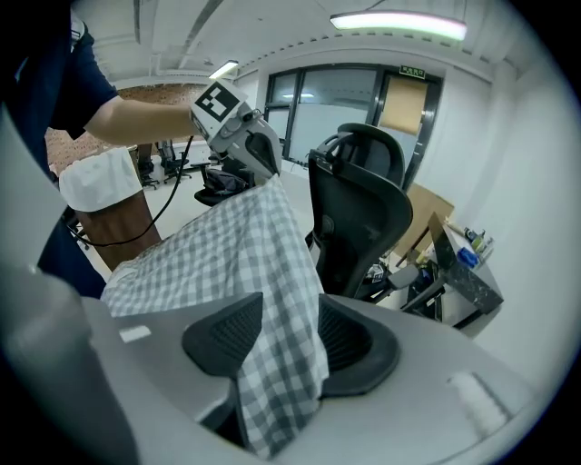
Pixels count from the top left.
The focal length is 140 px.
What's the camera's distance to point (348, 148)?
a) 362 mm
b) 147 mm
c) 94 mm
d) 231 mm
a)
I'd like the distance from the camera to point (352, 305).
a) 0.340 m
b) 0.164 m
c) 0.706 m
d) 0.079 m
d)
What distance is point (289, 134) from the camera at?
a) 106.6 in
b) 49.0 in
a)
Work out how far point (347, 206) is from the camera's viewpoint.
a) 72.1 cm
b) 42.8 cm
b)
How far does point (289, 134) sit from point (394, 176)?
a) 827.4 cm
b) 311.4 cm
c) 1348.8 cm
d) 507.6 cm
b)
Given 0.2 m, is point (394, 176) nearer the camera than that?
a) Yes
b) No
b)
